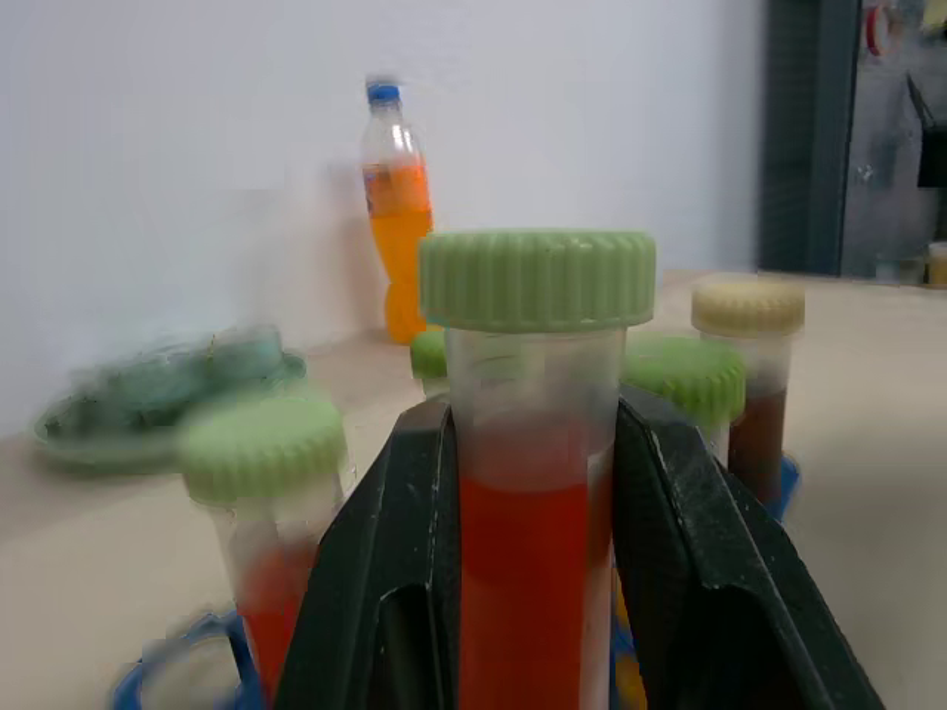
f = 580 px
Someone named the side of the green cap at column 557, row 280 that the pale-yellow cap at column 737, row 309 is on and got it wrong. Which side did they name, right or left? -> Left.
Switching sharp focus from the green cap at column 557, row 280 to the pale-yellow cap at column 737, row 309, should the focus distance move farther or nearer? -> Farther.
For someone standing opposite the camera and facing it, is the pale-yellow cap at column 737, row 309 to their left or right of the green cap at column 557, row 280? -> Left.
